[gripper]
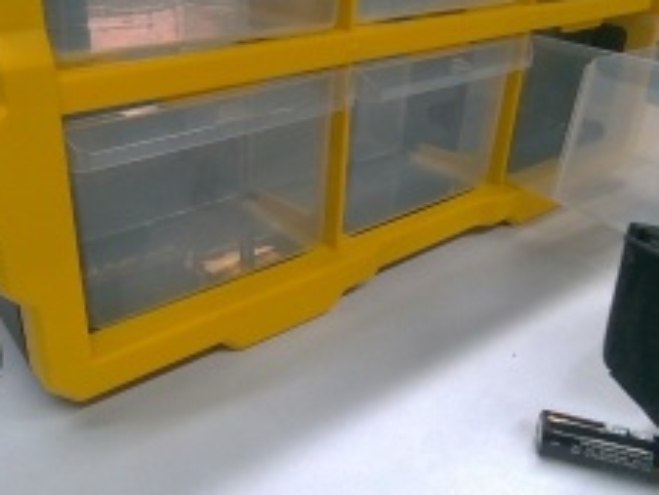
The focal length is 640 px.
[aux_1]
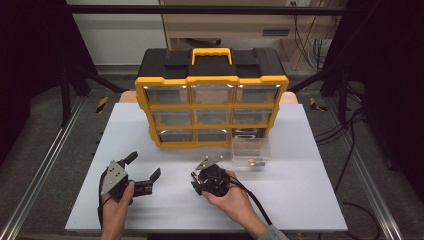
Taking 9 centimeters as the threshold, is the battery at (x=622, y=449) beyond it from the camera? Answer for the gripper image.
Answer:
Yes.
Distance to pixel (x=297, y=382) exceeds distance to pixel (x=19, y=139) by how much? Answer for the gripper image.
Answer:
Around 8.9 centimeters.
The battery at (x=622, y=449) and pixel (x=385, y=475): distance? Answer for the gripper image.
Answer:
Around 7.5 centimeters.
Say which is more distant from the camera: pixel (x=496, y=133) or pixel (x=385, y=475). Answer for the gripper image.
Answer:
Pixel (x=496, y=133).
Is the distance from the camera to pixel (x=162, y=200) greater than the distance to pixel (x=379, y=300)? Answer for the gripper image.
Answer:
No.
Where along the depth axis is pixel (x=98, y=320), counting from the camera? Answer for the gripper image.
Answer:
Around 21.9 centimeters.
